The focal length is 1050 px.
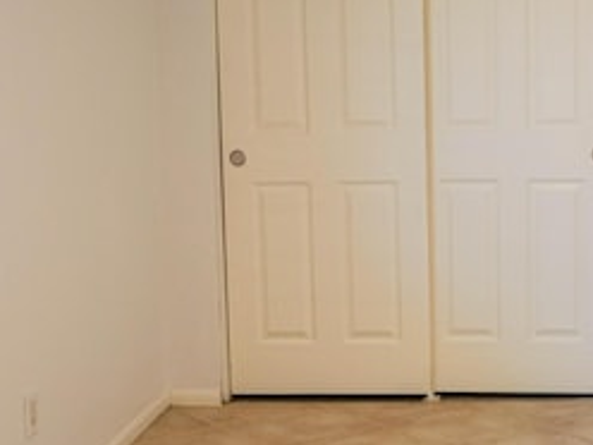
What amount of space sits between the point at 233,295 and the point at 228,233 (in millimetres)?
240

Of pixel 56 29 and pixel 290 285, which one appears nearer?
pixel 56 29

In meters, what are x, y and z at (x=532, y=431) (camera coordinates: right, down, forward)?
(0.81, 0.73, 3.62)

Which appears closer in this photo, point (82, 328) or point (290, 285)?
point (82, 328)

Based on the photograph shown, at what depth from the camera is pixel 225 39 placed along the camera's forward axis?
13.1ft

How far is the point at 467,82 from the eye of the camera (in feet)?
12.7

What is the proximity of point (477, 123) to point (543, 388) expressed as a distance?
1044mm

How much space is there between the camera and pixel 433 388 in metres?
4.05

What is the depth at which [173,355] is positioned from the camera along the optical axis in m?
4.18

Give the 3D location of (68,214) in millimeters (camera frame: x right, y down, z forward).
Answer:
(-681, -31, 3363)

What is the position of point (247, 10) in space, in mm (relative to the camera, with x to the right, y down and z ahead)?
(-181, -794, 3971)

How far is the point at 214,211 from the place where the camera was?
4.09 metres

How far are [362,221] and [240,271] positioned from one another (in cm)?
51

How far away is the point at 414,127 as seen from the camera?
3.91m

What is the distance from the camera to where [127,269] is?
3.83 metres

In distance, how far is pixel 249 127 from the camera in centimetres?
405

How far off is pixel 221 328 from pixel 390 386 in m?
0.68

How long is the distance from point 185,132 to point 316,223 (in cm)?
60

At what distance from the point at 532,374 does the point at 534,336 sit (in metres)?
0.15

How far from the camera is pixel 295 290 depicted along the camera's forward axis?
410cm
